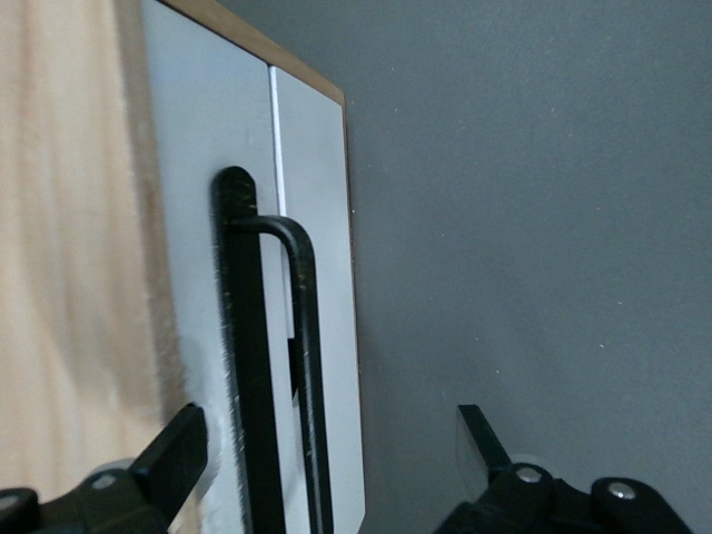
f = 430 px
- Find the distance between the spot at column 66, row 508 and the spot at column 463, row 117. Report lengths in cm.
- Around 29.6 cm, point to point.
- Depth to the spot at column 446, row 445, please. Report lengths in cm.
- It's roughly 34.4 cm from the lens.
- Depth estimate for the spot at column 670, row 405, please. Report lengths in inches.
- It's 11.5 in away.
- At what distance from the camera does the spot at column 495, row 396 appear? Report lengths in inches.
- 12.8 in.
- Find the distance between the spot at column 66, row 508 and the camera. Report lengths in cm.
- Roughly 10.2 cm from the viewpoint.
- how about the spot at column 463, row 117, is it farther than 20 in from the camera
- Nope
